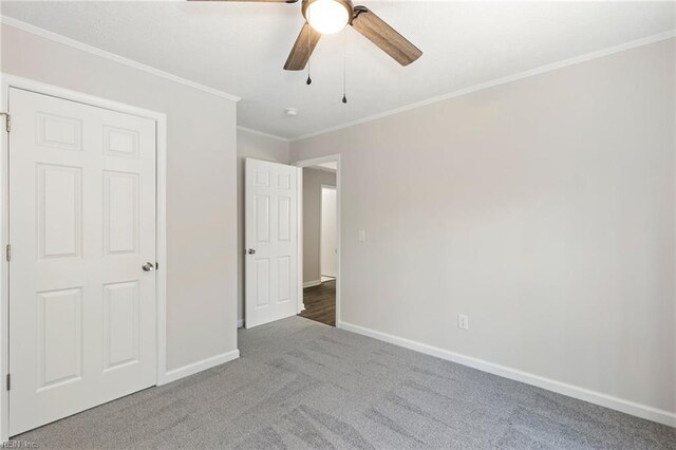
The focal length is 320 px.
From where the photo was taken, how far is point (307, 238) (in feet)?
19.8

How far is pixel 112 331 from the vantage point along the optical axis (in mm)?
2225

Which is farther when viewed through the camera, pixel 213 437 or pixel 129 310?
pixel 129 310

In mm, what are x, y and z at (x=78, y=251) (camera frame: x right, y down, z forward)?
(-1715, 178, 2088)

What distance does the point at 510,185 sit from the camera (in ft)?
8.36

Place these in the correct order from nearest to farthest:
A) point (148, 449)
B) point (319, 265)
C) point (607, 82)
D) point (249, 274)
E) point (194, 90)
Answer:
point (148, 449), point (607, 82), point (194, 90), point (249, 274), point (319, 265)

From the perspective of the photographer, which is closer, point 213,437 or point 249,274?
point 213,437

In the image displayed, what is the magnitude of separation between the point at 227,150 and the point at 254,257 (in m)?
1.44

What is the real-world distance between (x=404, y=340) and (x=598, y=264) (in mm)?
1758

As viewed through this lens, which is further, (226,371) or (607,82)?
(226,371)

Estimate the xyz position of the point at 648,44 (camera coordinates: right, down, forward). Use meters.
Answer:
(1.98, -1.15, 2.01)

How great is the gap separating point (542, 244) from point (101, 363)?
3.30 meters

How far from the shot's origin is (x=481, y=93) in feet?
8.84

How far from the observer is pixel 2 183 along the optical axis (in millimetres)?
1810

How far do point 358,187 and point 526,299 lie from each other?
76.8 inches

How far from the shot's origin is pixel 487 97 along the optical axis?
2.66 metres

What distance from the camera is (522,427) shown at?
6.41ft

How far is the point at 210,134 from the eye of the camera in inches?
108

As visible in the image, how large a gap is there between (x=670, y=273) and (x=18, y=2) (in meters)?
4.05

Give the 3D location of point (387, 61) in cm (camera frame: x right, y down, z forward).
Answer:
(35, -118, 228)

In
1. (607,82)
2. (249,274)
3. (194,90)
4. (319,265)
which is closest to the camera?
(607,82)

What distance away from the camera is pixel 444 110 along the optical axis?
291 cm

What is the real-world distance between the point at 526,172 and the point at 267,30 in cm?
213
